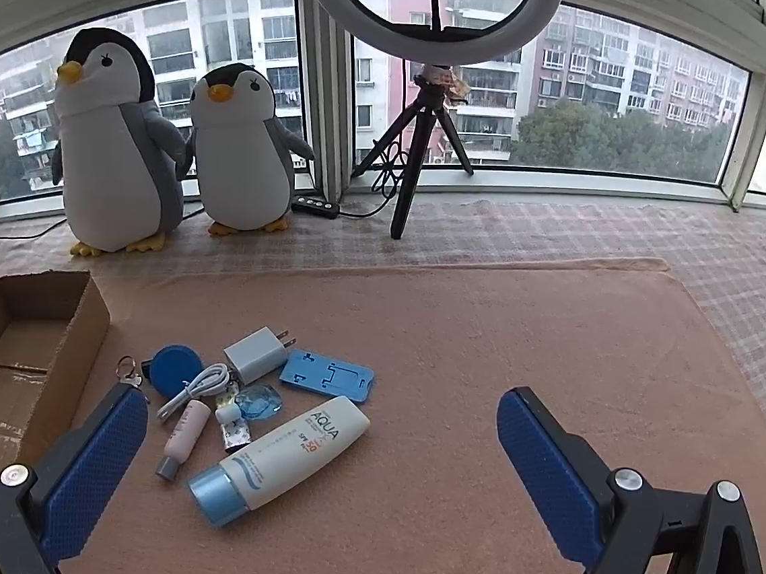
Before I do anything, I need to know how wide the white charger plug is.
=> 5.3 cm
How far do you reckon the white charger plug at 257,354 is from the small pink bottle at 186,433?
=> 9.4 cm
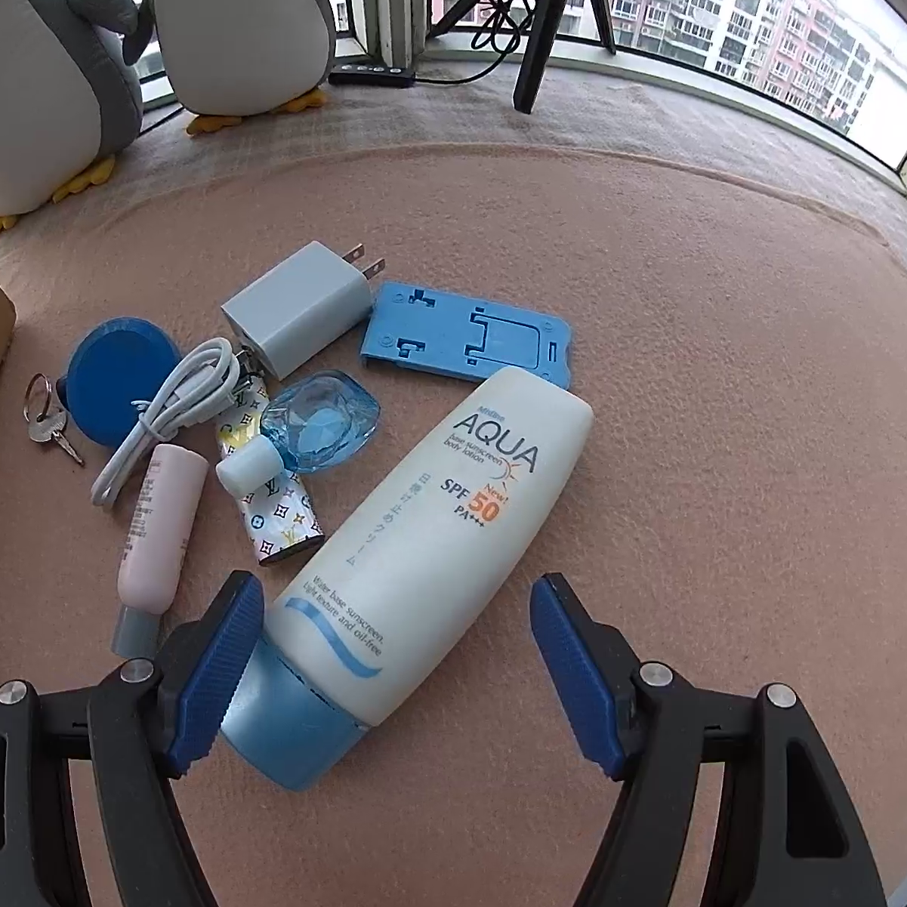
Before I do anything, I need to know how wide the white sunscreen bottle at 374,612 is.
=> 4.4 cm
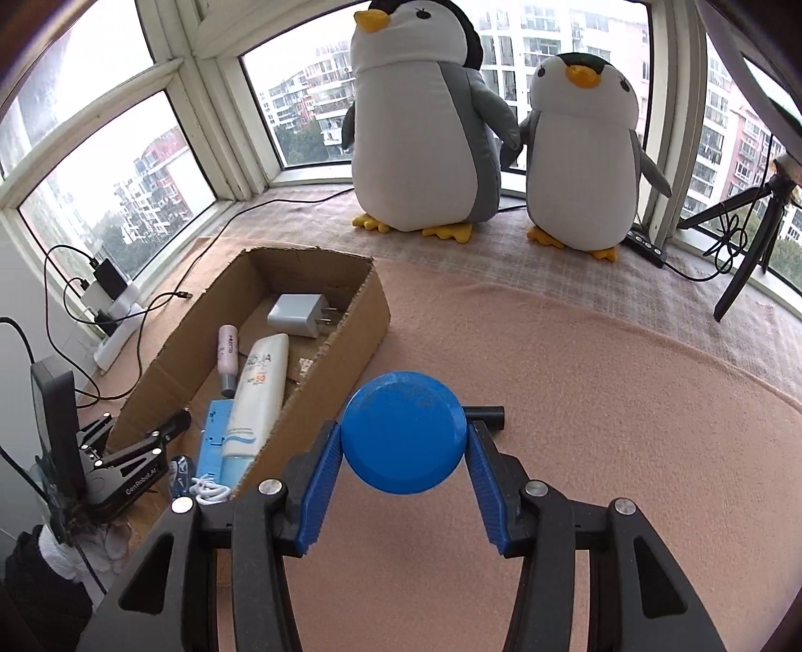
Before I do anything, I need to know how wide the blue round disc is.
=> 4.6 cm
